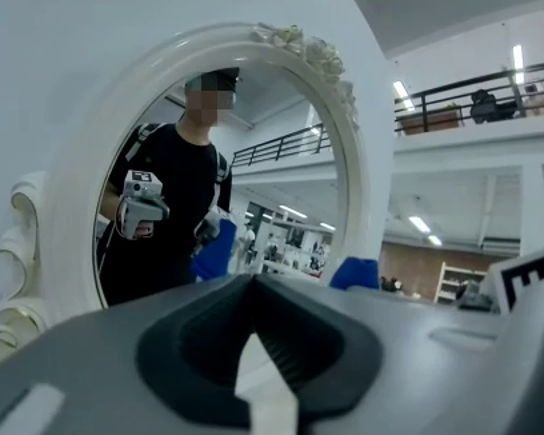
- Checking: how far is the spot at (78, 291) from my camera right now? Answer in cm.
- About 15.6 cm.
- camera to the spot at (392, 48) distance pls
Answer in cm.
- About 262.7 cm.
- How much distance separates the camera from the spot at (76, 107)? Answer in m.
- About 0.128 m.
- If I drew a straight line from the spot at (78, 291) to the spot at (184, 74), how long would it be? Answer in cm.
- About 28.2 cm.
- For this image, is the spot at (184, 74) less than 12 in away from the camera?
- Yes.
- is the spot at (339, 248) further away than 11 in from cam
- Yes.
